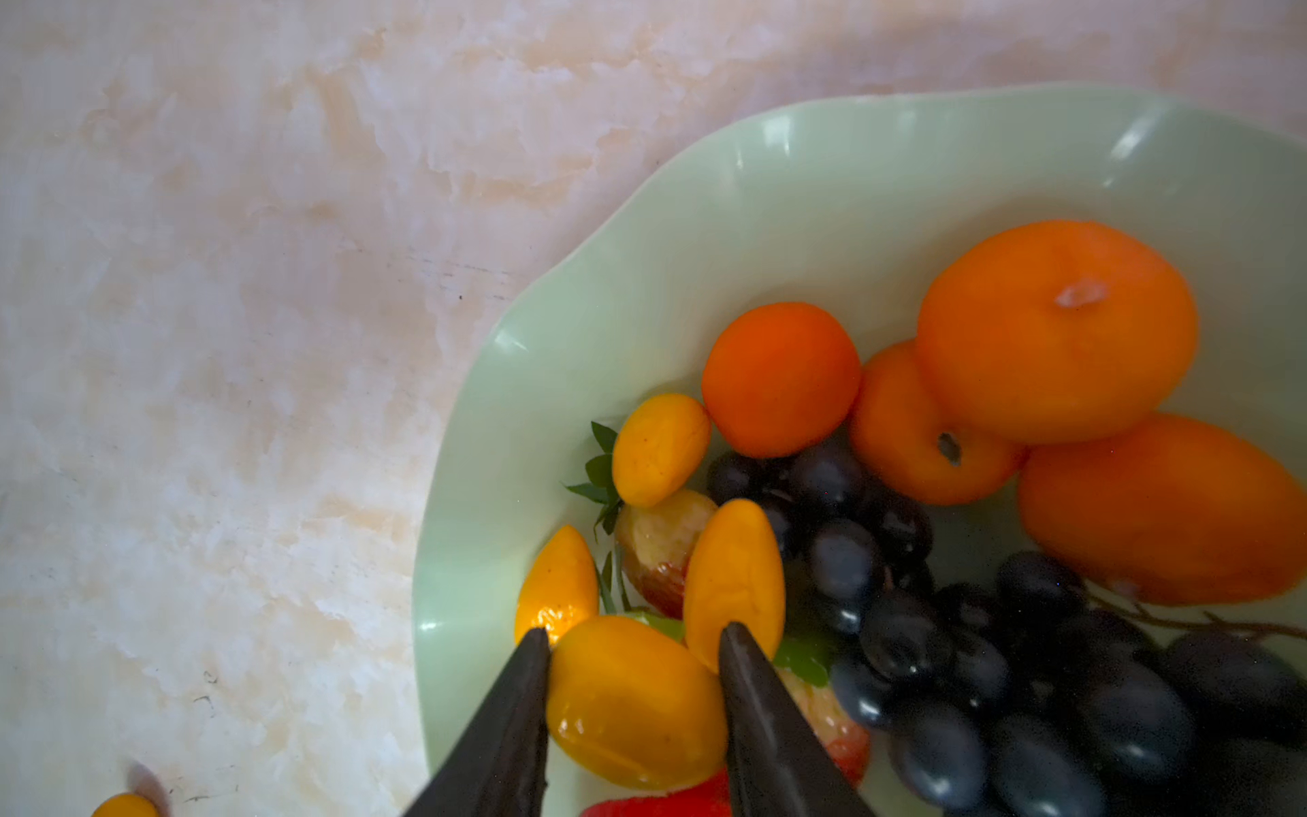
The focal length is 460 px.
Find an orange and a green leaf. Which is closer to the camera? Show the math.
Orange: pixel (1059, 316), depth: about 8.3 cm
Green leaf: pixel (606, 435), depth: about 14.0 cm
Comparison: 8.3 < 14.0
Answer: orange
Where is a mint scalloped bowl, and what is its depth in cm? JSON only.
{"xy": [828, 199], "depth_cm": 10.5}
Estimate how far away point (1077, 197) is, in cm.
9.0
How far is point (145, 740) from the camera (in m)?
0.245
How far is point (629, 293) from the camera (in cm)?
11.4
